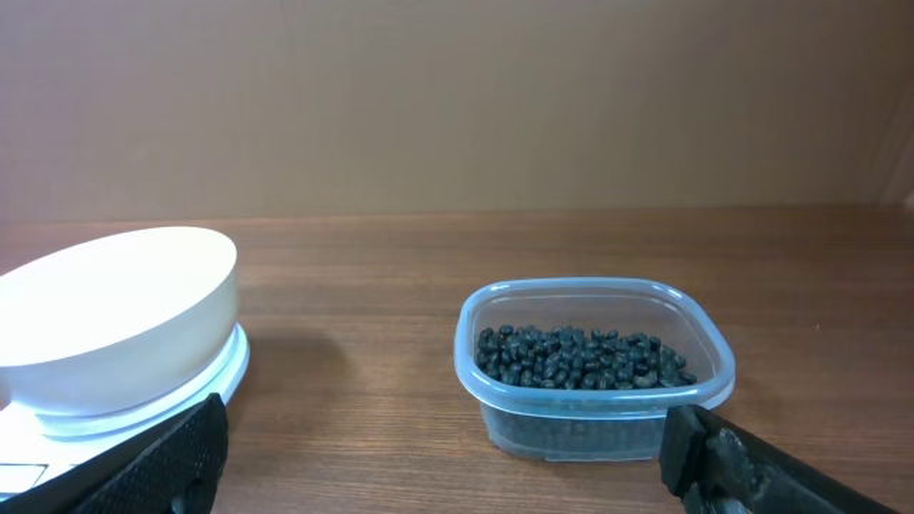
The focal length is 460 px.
Q1. Estimate the camera's range to the bowl at x=547, y=423. In cm, please. No need to be exact.
A1. 26

Q2. Quick check: fingertips to the scale at x=49, y=443, along the approach axis, how far? In cm, please. No need to be exact.
A2. 14

Q3. Do we move right or left to line up with the scale at x=49, y=443?
A3. left

Q4. What lateral offset separates the bowl at x=547, y=423 from the gripper's fingertips? In cm, please. No need to be exact.
A4. right by 5

